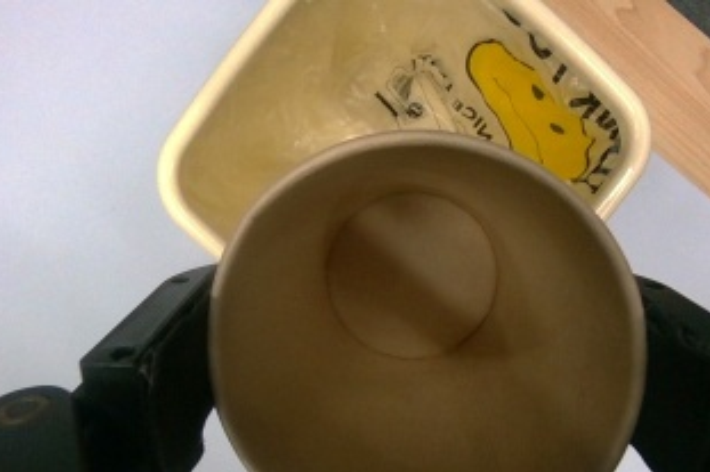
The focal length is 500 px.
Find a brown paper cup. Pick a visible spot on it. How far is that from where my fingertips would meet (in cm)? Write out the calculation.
Where the fingertips would meet: at (396, 302), depth ≈ 11.2 cm
Brown paper cup: at (428, 343), depth ≈ 16.3 cm
Forward = object depth - fingertip depth = 16.3 - 11.2 = 5.1 cm
Right of the fingertips ≈ 1.4 cm
Down from the fingertips ≈ 1.7 cm
Total distance = sqrt(forward^2 + right^2 + down^2) = sqrt(5.1^2 + 1.4^2 + 1.7^2) = 5.6 cm
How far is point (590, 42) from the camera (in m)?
0.359
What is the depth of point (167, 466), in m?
0.071
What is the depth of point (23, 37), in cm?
32.7
